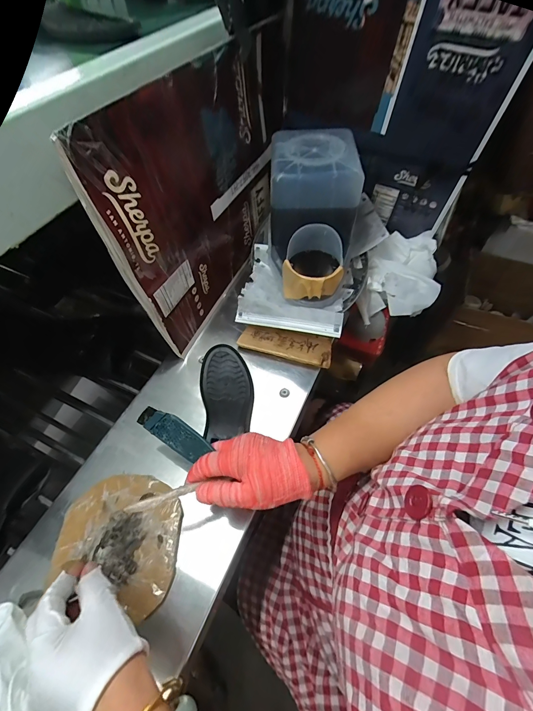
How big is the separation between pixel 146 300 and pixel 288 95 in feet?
1.566

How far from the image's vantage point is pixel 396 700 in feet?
0.568

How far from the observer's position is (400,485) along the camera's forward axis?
251 millimetres

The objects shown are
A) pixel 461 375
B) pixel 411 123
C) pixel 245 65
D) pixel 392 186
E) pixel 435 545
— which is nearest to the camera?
pixel 435 545

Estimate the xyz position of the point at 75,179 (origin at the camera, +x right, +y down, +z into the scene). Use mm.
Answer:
(-180, -166, 298)

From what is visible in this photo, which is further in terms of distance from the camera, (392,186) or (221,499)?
(392,186)

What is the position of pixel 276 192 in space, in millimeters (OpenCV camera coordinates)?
(14, -238, 460)

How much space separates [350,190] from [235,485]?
1.402 ft

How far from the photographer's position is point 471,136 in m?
0.565

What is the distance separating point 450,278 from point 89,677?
4.468ft

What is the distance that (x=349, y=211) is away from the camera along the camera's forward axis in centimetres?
48.1

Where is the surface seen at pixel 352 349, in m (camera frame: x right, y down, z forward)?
(0.219, -0.015, 0.810)

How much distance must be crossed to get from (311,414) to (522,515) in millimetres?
432

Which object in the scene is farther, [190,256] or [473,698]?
[190,256]

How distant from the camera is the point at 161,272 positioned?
42.5cm

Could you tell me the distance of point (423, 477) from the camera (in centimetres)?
25.0

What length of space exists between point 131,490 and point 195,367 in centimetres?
20.0

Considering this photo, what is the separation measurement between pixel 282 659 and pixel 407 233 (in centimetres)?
72.8

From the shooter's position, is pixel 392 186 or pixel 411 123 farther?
pixel 392 186

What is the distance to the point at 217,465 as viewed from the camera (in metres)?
0.318

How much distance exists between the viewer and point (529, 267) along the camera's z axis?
1095 millimetres

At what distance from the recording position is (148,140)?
35.0 cm

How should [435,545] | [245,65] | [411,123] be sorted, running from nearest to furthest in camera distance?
[435,545], [245,65], [411,123]
